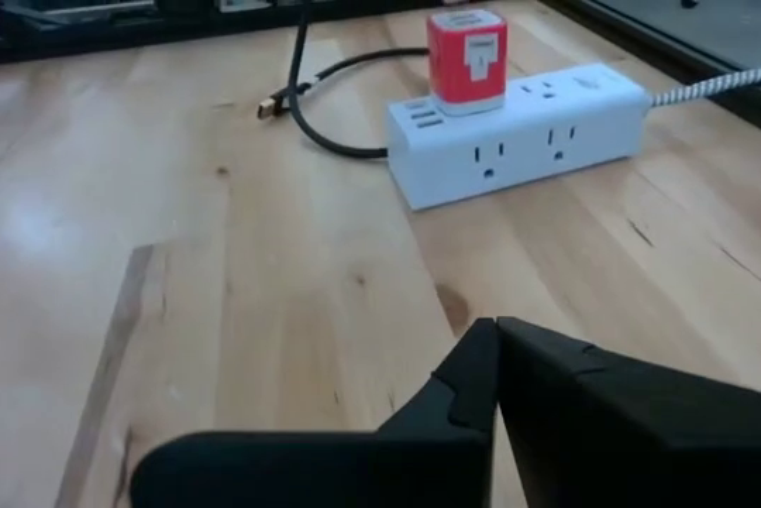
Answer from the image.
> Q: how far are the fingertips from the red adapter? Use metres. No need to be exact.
Around 0.14 m
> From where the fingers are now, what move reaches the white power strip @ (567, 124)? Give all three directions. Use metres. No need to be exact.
0.05 m to the right, 0.04 m up and 0.14 m forward
